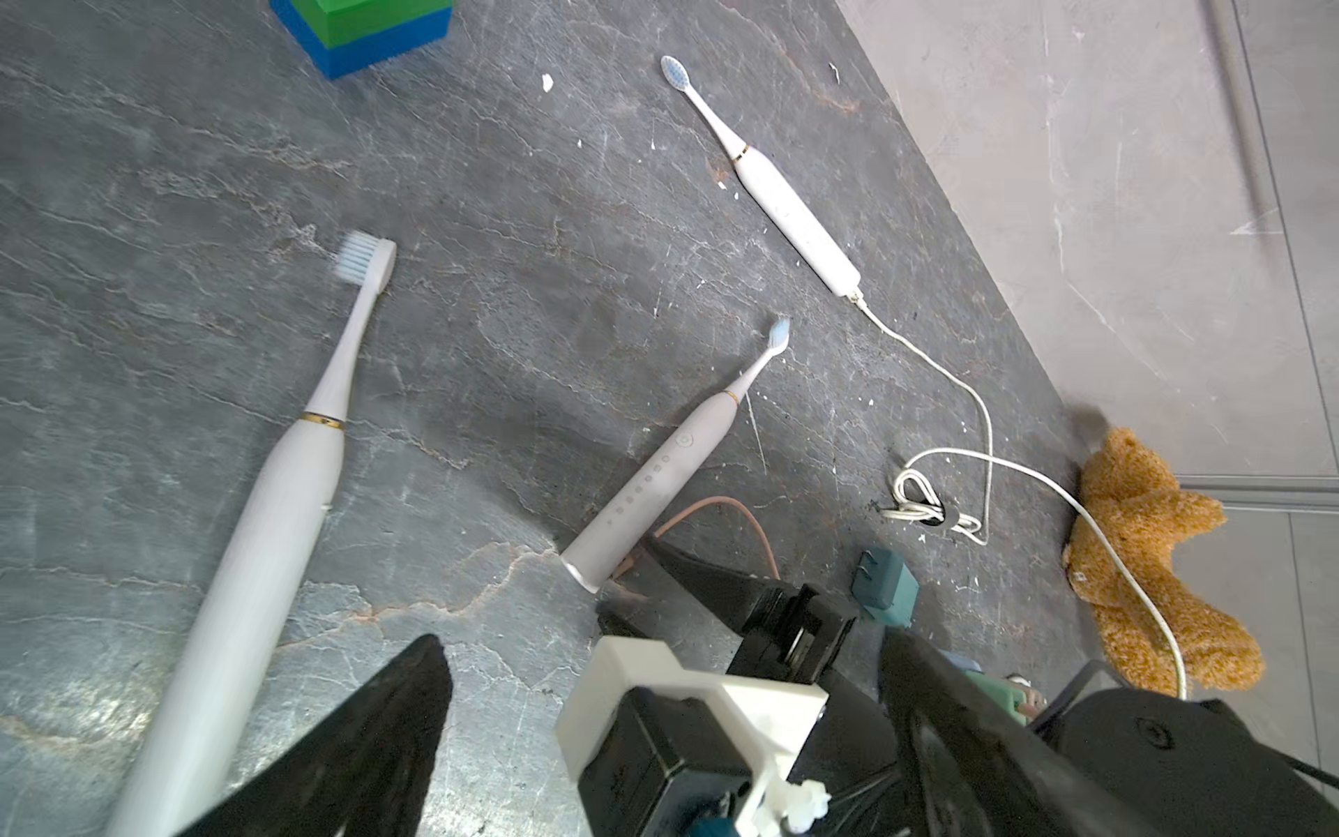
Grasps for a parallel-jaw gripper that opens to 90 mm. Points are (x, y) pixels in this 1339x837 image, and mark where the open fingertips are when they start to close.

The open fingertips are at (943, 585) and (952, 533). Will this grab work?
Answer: No

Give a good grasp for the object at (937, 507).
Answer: [[898, 458], [918, 535]]

